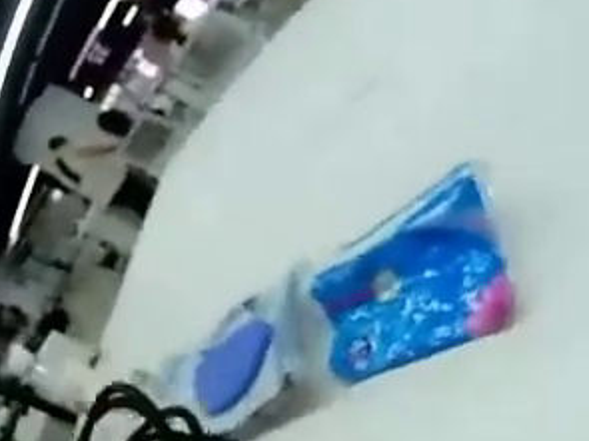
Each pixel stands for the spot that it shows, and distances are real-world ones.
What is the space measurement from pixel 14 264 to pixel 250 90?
13.976 feet

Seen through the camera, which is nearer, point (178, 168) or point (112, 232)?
point (178, 168)

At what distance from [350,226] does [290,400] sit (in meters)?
0.143

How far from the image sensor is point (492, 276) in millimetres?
201

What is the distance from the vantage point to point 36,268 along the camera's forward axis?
13.016 ft

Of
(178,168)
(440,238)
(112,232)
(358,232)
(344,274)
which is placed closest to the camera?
(440,238)

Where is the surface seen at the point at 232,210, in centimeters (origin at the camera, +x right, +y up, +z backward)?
(-8.3, 1.4, -57.2)

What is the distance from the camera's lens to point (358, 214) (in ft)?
1.110

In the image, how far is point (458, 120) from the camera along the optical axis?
0.297m

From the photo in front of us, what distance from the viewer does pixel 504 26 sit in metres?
0.301

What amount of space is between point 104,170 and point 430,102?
3285mm

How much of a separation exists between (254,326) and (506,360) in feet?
0.692

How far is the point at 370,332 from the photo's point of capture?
0.248 meters

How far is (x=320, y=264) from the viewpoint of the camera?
341 mm

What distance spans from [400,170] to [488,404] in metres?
0.196

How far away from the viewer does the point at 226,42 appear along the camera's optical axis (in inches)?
95.84

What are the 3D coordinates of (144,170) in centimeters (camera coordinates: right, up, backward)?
(-111.0, 40.5, -305.3)

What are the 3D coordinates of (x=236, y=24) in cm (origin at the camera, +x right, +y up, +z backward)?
(-28.6, 121.6, -239.4)

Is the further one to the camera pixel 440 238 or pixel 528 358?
pixel 440 238

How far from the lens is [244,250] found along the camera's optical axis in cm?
47.0

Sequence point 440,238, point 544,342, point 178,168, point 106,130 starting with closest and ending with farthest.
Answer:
point 544,342, point 440,238, point 178,168, point 106,130

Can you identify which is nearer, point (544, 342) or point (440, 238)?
point (544, 342)

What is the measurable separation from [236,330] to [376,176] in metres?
0.179
